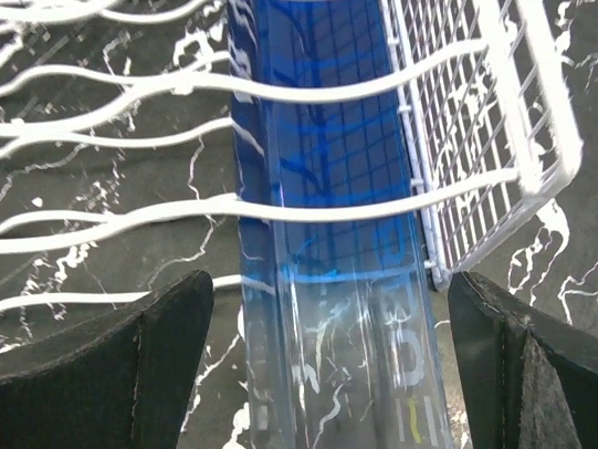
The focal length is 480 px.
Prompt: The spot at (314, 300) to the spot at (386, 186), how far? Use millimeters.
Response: approx. 70 mm

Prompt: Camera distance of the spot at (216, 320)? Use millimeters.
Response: approx. 237 mm

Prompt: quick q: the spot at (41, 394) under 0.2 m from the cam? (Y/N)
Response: Y

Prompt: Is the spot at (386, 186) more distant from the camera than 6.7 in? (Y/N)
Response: Y

